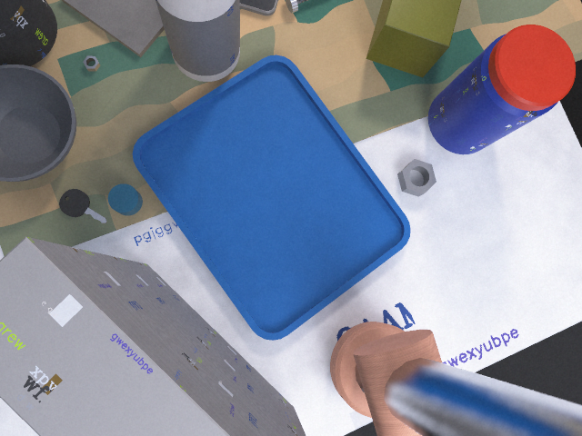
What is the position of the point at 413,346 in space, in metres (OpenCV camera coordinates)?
(0.089, 0.094, 0.376)

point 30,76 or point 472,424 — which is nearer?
point 472,424

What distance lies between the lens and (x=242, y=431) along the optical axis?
0.241 metres

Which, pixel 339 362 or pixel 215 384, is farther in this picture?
pixel 339 362

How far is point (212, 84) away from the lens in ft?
1.731

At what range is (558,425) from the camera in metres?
0.202

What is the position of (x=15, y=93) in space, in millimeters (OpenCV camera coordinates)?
(-258, -117, 495)

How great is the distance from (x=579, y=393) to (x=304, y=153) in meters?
1.055

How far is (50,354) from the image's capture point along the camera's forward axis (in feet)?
0.704

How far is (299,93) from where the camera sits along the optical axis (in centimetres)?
53.2

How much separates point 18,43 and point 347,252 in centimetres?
35.6

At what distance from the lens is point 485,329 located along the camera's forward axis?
523mm

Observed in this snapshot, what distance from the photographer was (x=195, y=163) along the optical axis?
51.3 cm

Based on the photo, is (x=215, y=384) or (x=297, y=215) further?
(x=297, y=215)

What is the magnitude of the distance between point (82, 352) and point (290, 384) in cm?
31.4

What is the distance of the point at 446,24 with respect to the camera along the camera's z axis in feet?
1.574

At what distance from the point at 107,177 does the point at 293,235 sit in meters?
0.188
